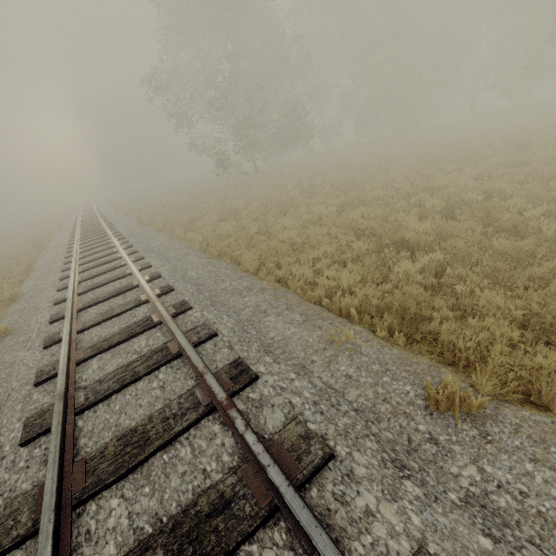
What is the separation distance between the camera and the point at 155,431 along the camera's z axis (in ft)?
9.39

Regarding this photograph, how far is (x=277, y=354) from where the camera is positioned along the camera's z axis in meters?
3.68

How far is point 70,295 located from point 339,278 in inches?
251

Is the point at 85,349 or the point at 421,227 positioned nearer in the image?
the point at 85,349

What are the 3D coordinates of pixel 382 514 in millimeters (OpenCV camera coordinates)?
(715, 1616, 1897)

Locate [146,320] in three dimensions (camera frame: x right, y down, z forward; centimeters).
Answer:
(-241, 77, 509)

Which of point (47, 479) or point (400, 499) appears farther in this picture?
point (47, 479)

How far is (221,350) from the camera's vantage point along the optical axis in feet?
12.8

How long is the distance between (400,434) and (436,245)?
4550mm

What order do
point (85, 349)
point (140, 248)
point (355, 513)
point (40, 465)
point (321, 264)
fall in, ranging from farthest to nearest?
point (140, 248) → point (321, 264) → point (85, 349) → point (40, 465) → point (355, 513)

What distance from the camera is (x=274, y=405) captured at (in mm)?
2883

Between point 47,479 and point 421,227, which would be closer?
point 47,479

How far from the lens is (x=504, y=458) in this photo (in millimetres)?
2156

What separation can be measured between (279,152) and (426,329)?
100ft

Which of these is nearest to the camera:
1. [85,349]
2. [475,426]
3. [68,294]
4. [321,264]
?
[475,426]

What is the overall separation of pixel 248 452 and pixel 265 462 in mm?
318

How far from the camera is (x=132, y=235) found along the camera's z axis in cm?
1329

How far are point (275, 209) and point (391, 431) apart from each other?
10.8 meters

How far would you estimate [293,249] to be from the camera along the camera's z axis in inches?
326

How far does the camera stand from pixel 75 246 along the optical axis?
12719 millimetres

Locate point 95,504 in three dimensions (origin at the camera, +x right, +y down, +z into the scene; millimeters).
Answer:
(-1580, 1956, 2402)
